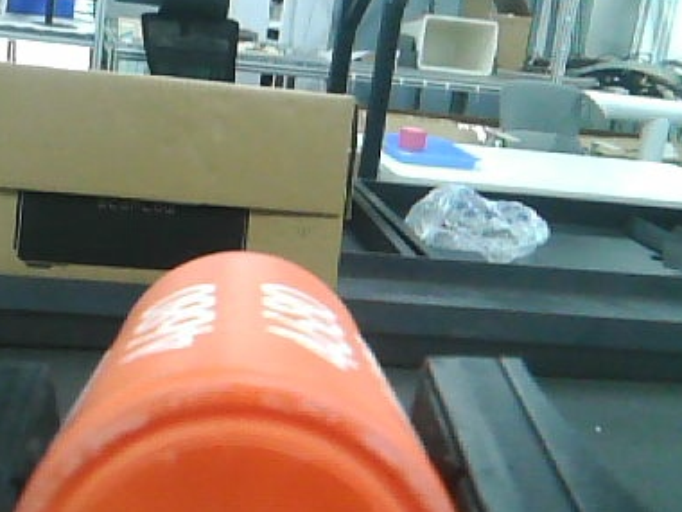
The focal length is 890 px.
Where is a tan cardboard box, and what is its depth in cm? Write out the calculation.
Position in the image: (54, 173)
Endpoints: (120, 279), (135, 75)
Size in the image = √((135 - 120)² + (279 - 75)²) = 205 px
True size ≈ 21.3 cm
Depth = focal length · true size / size in the image = 890 · 21.3 / 205 = 92.5 cm
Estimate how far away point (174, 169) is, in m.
0.92
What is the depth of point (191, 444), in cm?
8.0
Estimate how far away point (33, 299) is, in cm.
89.6
